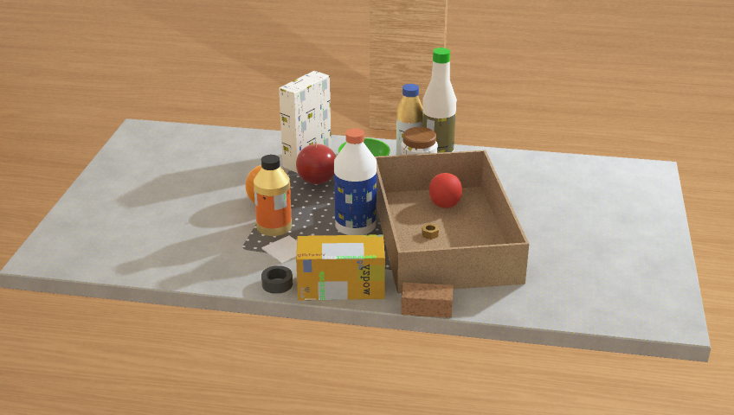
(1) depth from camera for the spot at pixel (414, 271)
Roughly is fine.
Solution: Approximately 1.5 m
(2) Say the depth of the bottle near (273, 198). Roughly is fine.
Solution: Approximately 1.6 m
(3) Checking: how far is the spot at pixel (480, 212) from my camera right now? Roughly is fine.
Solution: Approximately 1.7 m
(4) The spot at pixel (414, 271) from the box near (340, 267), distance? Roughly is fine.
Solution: Approximately 0.1 m
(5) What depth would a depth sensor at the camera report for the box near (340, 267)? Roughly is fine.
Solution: Approximately 1.5 m
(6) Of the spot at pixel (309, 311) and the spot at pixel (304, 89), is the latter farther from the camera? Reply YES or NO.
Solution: YES
